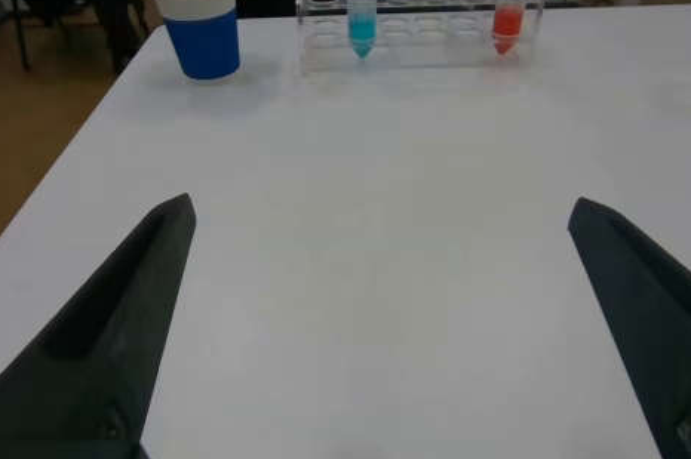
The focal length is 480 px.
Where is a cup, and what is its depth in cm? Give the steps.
Location: (202, 45)
Edges: (166, 27), (237, 23)
Size in the image = sqrt((237 - 166)^2 + (27 - 23)^2) = 71 px
Real size ≈ 6.6 cm
Distance = focal length * real size / size in the image = 480 * 6.6 / 71 = 44.6 cm
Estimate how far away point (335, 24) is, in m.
0.54
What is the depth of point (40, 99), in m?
2.02
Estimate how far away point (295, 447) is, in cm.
22.0
